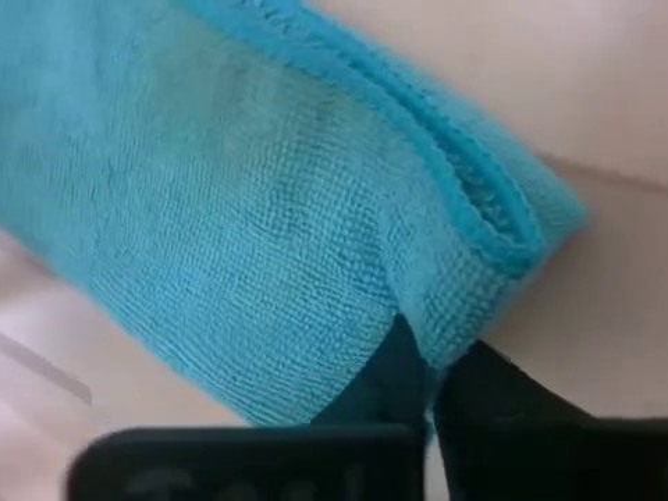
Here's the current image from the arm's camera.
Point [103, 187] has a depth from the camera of 17.8 cm.
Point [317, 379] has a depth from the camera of 13.9 cm.
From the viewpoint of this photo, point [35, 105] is 19.1 cm away.
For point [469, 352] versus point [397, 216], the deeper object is point [397, 216].
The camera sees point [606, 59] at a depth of 8.7 cm.
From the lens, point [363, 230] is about 12.4 cm away.
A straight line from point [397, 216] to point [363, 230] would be 1.3 cm long.
